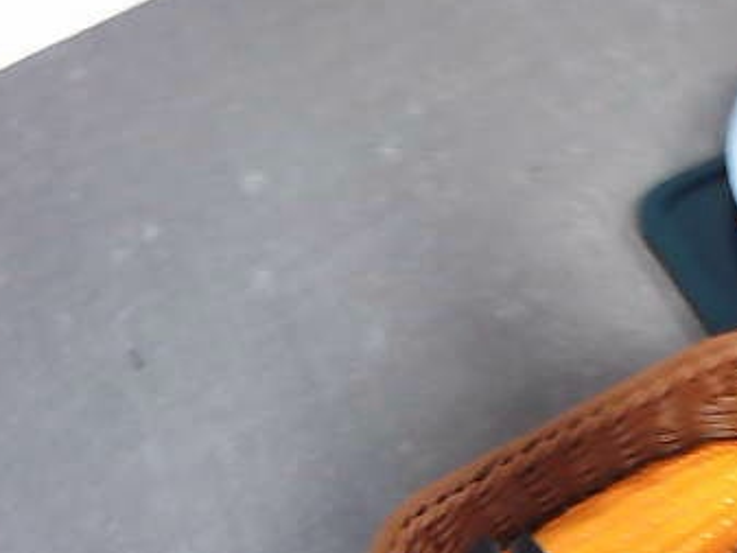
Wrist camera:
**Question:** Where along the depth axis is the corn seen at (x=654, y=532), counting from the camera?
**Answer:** It's roughly 35.4 cm from the lens.

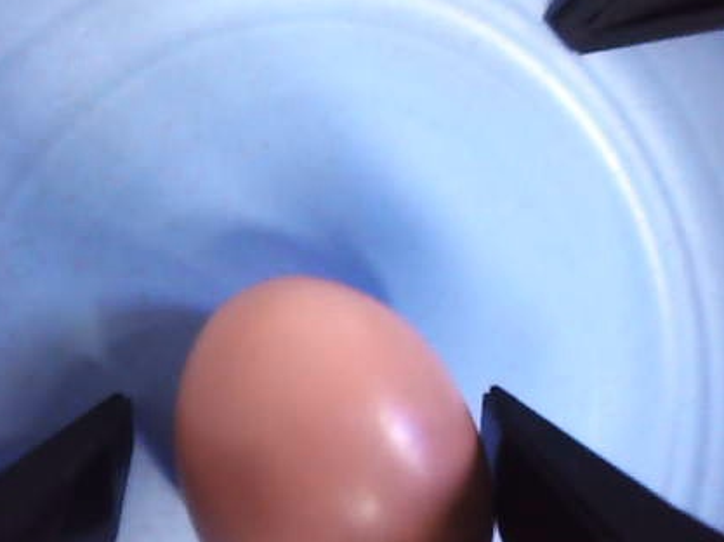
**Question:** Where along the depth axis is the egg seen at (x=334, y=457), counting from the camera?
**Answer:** It's roughly 10.3 cm from the lens.

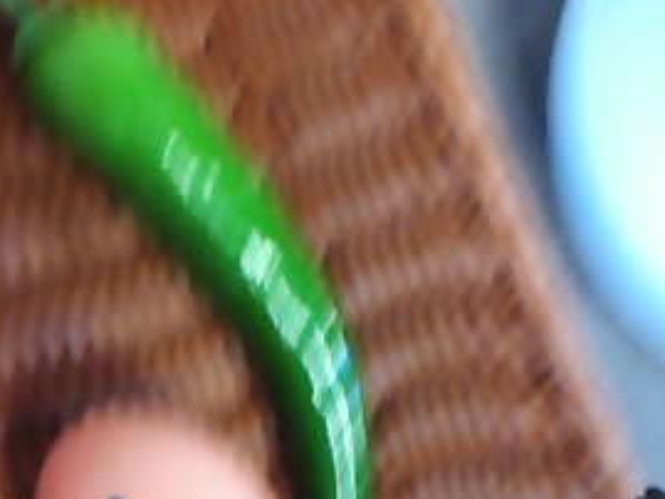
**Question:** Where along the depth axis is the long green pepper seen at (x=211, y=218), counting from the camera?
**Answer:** It's roughly 25.3 cm from the lens.

